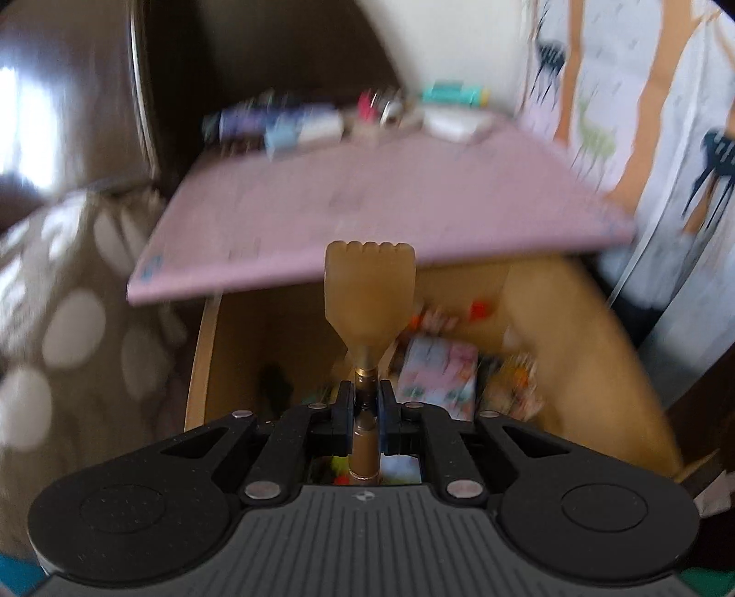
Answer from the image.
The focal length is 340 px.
Checking the point at (134, 173) against the point at (204, 160), the farther from the camera turns out to be the point at (204, 160).
Relative to the camera, the point at (496, 530) sits at a depth of 0.05 m.
The distance between the lens and the point at (88, 403) is 0.22 m.
